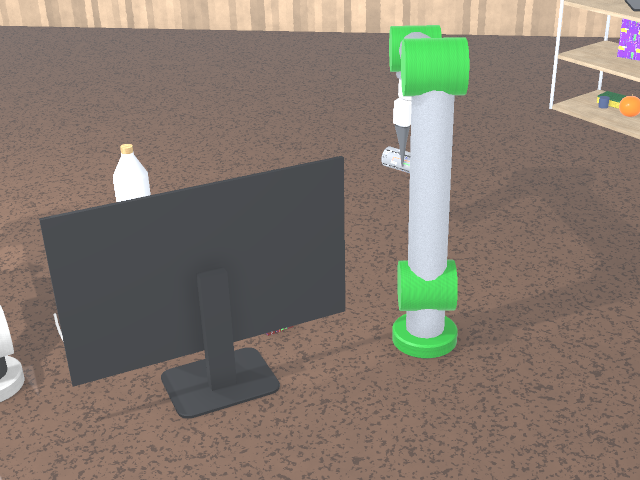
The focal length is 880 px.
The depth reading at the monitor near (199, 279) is 6 ft.
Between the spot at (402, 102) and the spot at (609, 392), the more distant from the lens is the spot at (402, 102).
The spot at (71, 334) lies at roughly 5 ft from the camera.
